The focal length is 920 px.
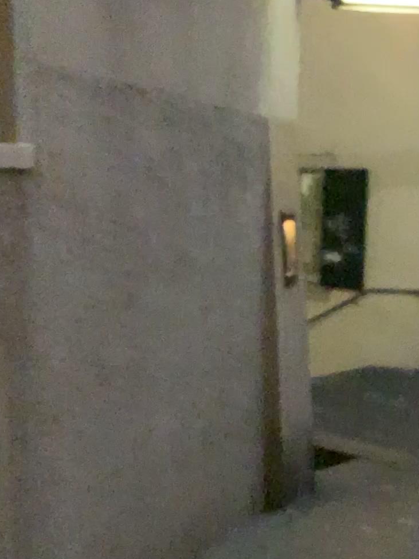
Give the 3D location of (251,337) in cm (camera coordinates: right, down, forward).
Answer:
(23, 31, 495)

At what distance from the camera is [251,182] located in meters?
4.84

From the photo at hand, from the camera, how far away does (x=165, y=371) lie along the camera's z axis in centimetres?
363

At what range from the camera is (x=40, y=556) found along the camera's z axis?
8.40 ft

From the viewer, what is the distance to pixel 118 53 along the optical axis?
119 inches

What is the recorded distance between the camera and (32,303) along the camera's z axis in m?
2.48

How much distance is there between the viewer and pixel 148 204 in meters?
3.35

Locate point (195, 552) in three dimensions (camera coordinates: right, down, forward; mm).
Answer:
(-65, 1254, 4154)

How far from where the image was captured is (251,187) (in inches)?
191

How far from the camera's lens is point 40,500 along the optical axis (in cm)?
256

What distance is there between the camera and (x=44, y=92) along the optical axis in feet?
8.24

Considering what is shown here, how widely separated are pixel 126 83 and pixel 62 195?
0.64 meters

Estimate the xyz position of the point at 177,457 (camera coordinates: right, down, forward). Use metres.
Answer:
(-0.13, 0.76, 3.85)
